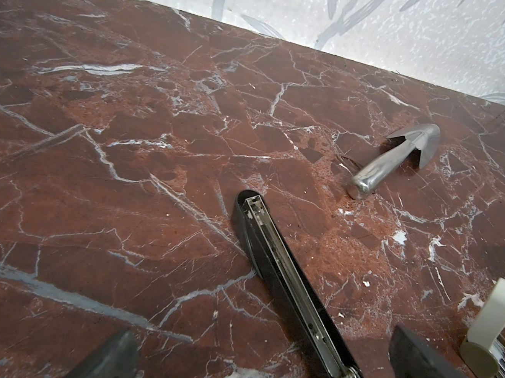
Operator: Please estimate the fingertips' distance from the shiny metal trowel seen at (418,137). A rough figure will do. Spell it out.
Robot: Fourteen inches
